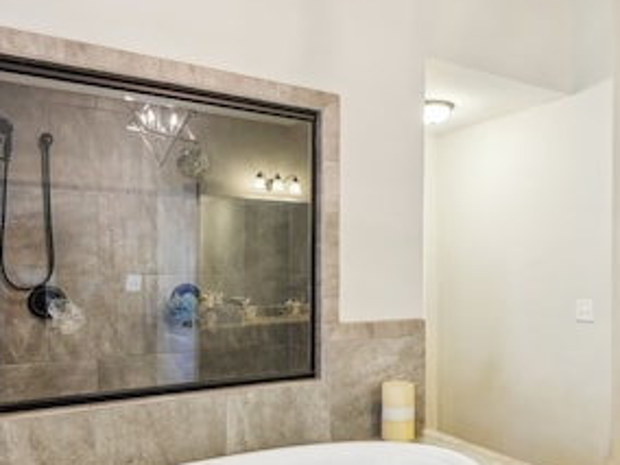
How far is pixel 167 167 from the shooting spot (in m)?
2.20

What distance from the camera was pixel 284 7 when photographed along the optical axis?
229 centimetres

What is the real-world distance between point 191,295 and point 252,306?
8.9 inches

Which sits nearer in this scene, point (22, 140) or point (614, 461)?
point (22, 140)

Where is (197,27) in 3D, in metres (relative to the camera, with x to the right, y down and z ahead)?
(-0.36, -0.70, 2.14)

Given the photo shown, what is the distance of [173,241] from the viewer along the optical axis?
2.21 meters

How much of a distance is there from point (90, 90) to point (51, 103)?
0.40 feet

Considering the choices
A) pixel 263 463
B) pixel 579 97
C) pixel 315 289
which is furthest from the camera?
pixel 579 97

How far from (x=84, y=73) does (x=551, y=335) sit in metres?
2.46

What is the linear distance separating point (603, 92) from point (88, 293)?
2.49m

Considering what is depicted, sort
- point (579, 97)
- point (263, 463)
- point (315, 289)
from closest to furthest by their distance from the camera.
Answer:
point (263, 463), point (315, 289), point (579, 97)

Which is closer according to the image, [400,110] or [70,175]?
[70,175]

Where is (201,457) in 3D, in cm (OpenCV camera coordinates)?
(-35, 78, 209)

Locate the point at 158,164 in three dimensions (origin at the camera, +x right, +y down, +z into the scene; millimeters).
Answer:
(-503, -232, 2189)

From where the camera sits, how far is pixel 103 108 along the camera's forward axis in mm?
2095

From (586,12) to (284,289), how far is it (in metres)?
2.17

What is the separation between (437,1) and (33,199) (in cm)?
181

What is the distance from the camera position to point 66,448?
6.30 ft

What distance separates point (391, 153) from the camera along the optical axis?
2456mm

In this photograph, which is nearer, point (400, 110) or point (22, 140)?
point (22, 140)

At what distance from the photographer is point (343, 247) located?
2.35 metres

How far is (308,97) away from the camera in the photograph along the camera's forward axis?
230cm

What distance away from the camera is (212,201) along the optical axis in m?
2.27
